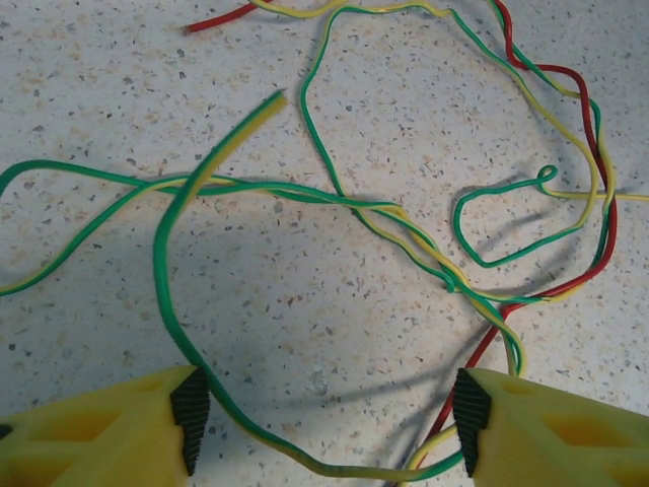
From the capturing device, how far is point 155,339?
0.455ft

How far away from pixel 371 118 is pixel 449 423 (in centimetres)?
13.8

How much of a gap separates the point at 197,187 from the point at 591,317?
0.188 m

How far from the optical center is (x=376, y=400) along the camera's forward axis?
15.0 centimetres

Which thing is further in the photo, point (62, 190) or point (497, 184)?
point (497, 184)

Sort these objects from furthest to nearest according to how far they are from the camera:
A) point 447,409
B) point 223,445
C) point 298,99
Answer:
point 298,99 → point 447,409 → point 223,445

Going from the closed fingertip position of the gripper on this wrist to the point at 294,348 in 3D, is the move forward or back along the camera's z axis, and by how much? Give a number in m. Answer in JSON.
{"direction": "forward", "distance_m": 0.056}

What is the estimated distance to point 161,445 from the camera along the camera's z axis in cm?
7.0

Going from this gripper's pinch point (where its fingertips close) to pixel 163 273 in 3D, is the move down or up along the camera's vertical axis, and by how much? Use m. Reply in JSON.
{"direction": "up", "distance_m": 0.023}

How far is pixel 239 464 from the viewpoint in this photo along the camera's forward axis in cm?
13.3

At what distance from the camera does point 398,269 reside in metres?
0.169

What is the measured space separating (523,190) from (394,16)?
0.379 feet

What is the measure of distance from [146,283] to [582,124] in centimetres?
24.1

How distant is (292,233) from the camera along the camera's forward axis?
0.162m

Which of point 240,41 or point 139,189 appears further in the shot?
point 240,41

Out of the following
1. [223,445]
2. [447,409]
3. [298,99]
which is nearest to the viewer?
[223,445]

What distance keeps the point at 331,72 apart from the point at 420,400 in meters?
0.153

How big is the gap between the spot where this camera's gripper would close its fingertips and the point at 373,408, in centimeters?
6.5

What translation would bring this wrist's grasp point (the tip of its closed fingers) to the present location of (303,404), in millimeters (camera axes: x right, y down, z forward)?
(-9, 25, 51)

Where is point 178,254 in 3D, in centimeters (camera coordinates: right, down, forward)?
(-5.5, 0.4, 14.9)

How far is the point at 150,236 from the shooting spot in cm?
14.8

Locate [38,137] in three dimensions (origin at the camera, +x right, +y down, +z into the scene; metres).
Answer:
(-0.110, -0.040, 0.149)

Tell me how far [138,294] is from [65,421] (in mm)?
79

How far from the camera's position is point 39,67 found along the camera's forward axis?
158 mm

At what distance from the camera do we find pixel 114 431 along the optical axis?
0.063 m

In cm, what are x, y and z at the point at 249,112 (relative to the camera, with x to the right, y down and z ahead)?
(-3.3, -5.8, 17.4)

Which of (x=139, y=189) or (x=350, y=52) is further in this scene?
(x=350, y=52)
